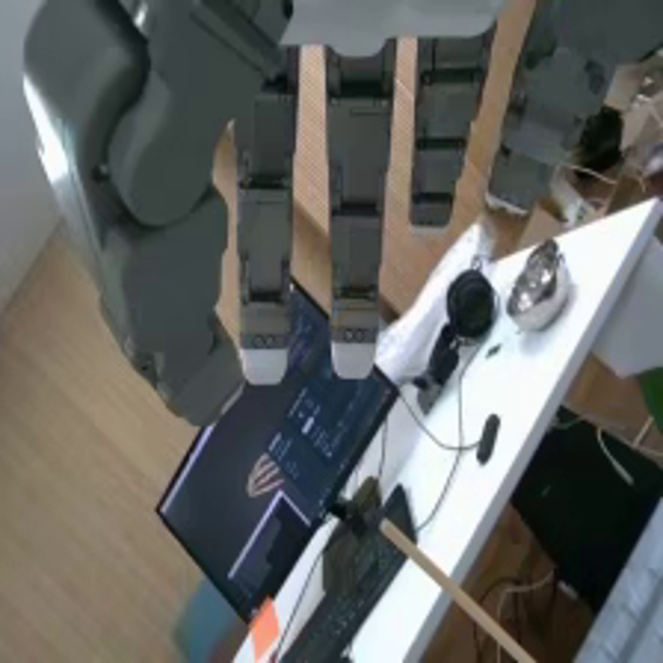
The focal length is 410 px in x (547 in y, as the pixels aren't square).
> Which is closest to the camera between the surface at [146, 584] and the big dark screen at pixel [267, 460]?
the big dark screen at pixel [267, 460]
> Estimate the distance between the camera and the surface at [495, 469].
about 59 centimetres
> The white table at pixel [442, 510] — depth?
about 66 centimetres
